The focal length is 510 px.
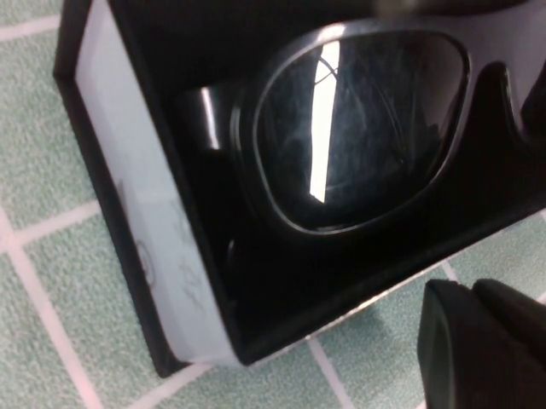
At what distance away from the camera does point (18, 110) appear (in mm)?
109

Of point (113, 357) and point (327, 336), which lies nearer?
point (113, 357)

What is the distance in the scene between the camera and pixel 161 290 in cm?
9.8

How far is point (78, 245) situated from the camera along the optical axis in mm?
107

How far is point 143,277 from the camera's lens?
0.346ft

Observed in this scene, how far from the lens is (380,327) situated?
5.12 inches

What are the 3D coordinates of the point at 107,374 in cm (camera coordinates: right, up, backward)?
(-3.2, -3.2, -10.2)

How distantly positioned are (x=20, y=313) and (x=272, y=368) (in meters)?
0.05

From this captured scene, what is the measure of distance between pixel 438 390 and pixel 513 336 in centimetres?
2.1

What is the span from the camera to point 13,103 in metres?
0.11

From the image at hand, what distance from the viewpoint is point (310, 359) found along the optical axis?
0.12 m

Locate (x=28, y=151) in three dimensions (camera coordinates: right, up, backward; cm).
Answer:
(-5.0, 1.2, -10.7)

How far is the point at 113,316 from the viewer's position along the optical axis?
0.11 m

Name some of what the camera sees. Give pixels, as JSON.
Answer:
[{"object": "white side panel", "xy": [128, 187]}, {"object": "black-lined tray", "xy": [281, 289]}]

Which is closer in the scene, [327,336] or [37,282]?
[37,282]

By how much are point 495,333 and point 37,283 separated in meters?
0.08

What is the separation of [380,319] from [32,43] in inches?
4.09
